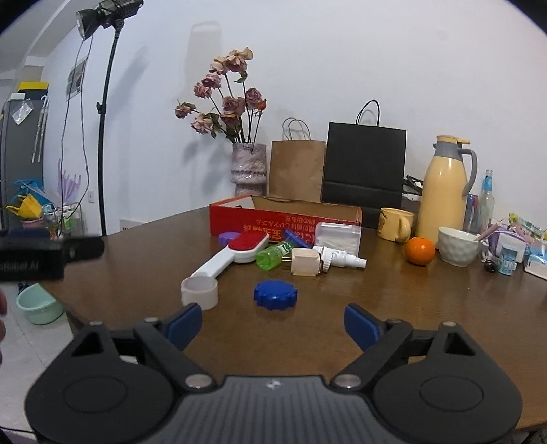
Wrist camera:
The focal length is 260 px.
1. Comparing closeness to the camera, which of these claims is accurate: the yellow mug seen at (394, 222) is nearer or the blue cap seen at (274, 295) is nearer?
the blue cap is nearer
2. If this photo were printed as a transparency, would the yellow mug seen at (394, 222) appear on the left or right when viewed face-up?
right
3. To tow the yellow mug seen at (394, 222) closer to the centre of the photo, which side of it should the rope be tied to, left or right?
left
